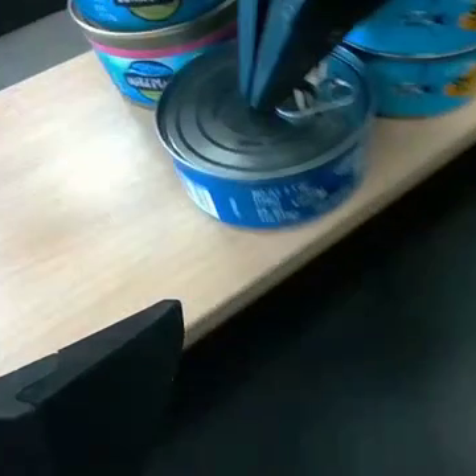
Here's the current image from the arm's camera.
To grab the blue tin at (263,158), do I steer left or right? My answer: left.
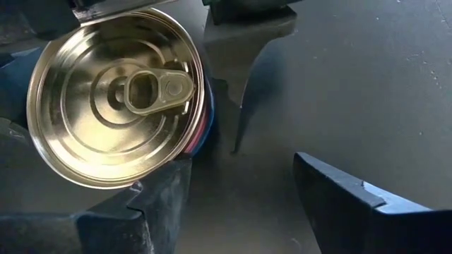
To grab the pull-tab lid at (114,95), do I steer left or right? My answer: left.
